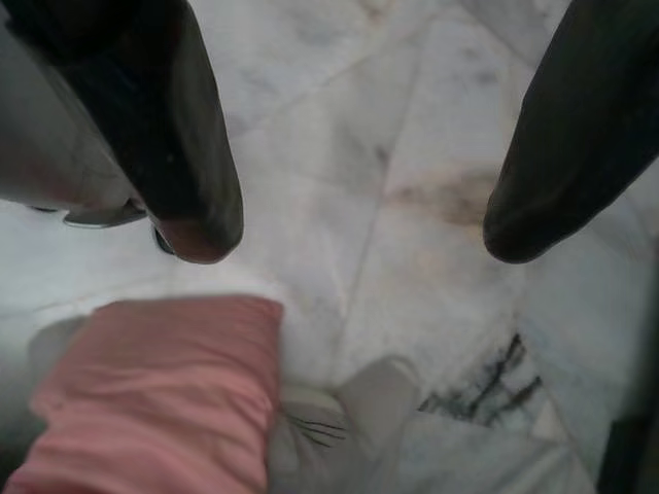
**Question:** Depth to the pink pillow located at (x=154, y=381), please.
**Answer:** about 16.6 inches

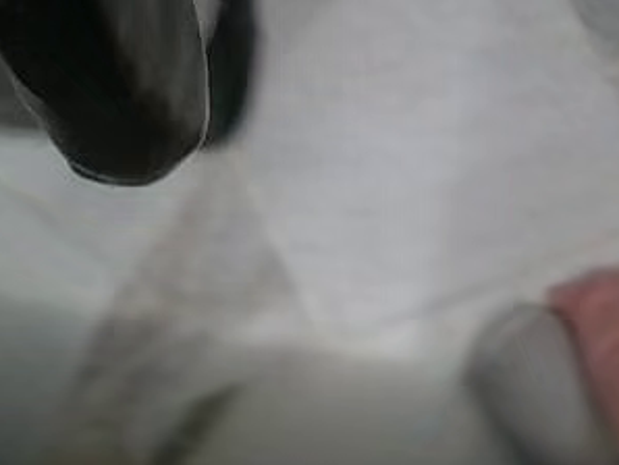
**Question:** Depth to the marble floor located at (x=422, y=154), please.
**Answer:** about 24.5 inches

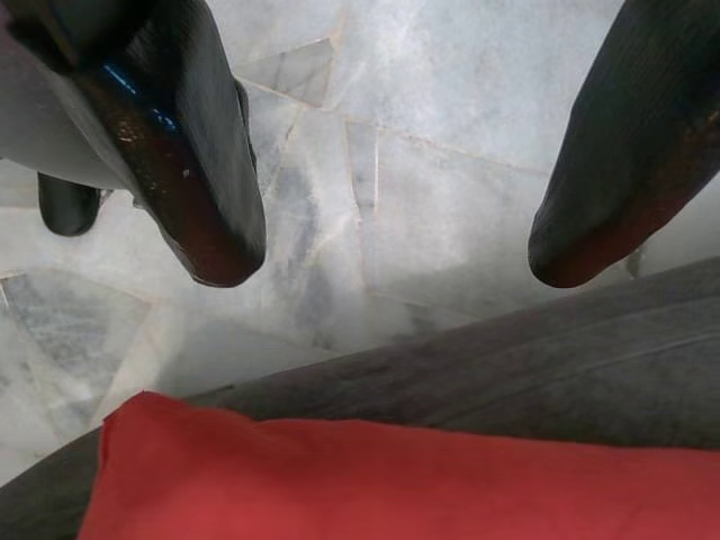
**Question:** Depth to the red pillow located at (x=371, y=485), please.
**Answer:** about 6.1 inches

